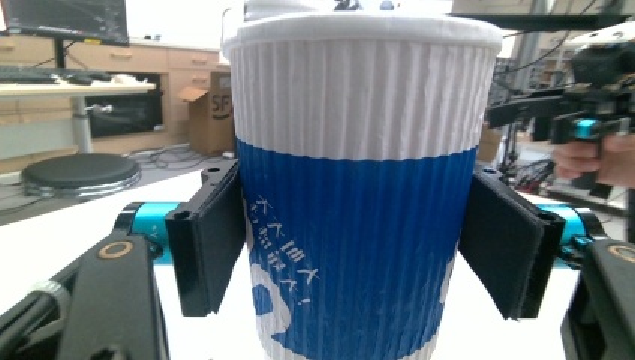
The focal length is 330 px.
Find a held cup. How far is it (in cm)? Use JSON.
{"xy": [360, 188], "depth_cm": 6.7}
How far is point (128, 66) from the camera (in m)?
2.331
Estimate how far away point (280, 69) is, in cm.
6.4
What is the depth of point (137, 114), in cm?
248.7
